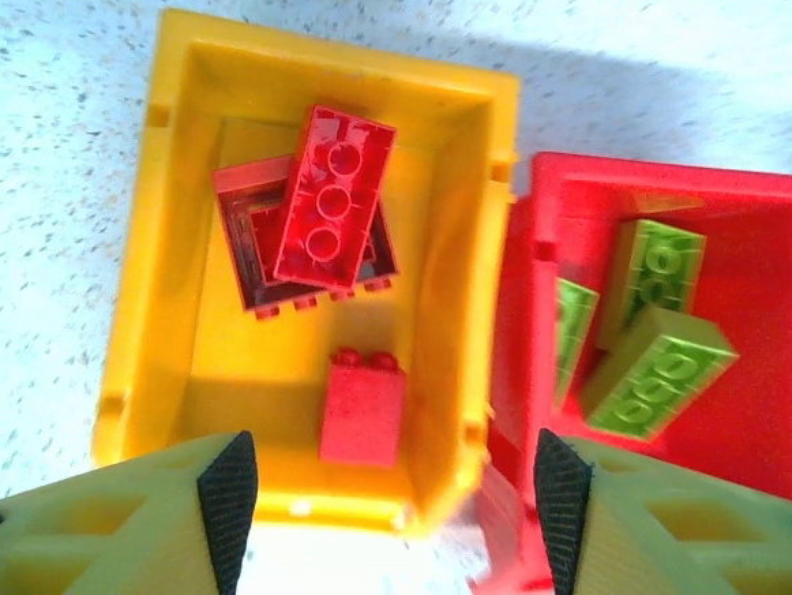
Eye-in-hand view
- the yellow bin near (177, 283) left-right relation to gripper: left
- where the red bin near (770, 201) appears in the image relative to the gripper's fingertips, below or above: above
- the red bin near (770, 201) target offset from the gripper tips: right: 14 centimeters, up: 0 centimeters and forward: 13 centimeters
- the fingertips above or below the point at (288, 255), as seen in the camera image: below
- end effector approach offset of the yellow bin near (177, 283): 10 centimeters
